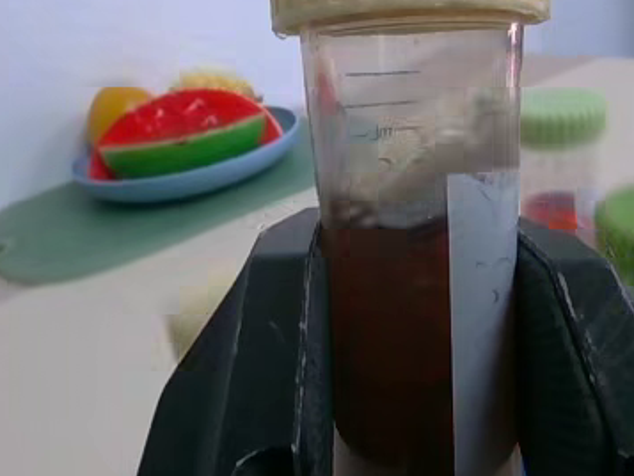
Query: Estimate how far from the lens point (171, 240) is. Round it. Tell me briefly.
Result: The camera is 50 centimetres from point (171, 240).
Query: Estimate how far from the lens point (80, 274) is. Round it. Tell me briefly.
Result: The camera is 47 centimetres from point (80, 274).
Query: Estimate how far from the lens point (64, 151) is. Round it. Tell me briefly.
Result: The camera is 65 centimetres from point (64, 151).
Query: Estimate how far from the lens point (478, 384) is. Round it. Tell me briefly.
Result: The camera is 8 centimetres from point (478, 384).
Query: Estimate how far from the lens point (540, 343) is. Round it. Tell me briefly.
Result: The camera is 7 centimetres from point (540, 343).
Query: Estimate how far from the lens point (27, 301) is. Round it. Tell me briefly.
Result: The camera is 45 centimetres from point (27, 301).
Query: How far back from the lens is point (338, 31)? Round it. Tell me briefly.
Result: That's 7 centimetres.
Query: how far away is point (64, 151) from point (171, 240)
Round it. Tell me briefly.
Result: 21 centimetres
